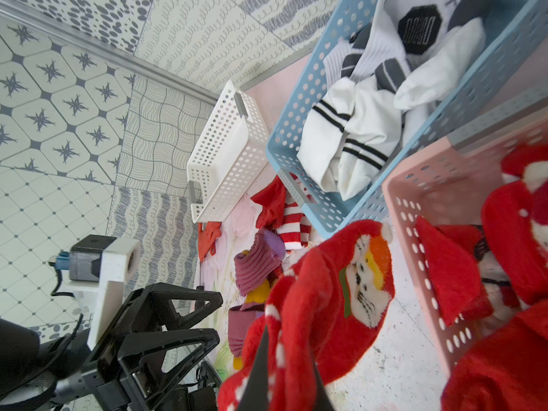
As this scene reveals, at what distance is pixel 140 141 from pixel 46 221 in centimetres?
29.2

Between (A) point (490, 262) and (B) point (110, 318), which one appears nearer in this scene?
(A) point (490, 262)

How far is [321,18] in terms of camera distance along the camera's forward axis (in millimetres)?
425

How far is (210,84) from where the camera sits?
2.427 feet

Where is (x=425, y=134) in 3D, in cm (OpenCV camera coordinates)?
(14.0, -6.2, 20.8)

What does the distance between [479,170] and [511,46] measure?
0.101 metres

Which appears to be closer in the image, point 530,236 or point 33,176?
point 530,236

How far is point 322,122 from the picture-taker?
0.313 metres

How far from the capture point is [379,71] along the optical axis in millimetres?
258

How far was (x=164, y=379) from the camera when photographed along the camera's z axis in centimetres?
22.1

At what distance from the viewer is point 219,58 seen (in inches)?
23.51

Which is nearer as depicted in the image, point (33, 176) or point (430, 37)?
point (430, 37)

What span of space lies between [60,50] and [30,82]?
102 mm

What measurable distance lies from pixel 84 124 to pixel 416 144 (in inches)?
30.13

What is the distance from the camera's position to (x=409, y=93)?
20.9 centimetres

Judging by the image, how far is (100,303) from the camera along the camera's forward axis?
0.682ft

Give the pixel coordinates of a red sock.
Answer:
(327, 291)

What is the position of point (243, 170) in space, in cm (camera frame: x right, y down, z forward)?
(-6.7, -7.3, 51.6)
